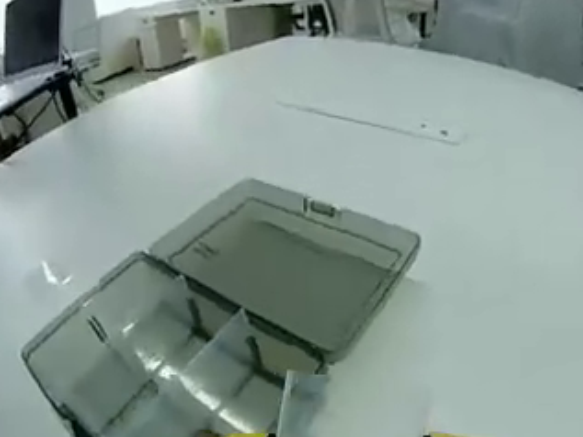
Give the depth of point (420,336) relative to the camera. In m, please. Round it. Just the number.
0.24
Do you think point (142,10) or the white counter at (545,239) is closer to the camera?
white counter at (545,239)
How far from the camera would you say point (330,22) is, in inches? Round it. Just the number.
88
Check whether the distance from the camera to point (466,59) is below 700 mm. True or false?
False
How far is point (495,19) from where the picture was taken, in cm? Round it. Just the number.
91
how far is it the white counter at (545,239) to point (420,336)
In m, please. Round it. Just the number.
0.18
